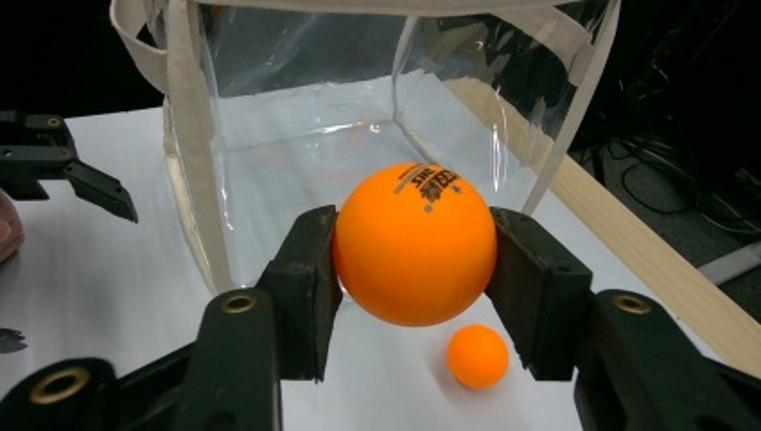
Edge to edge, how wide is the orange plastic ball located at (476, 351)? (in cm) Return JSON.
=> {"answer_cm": 3.9}
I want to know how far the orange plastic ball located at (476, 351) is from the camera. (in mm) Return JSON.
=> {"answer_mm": 248}
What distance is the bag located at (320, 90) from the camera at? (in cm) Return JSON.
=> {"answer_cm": 46.3}
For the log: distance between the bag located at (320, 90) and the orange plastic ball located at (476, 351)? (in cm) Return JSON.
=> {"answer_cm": 34.4}
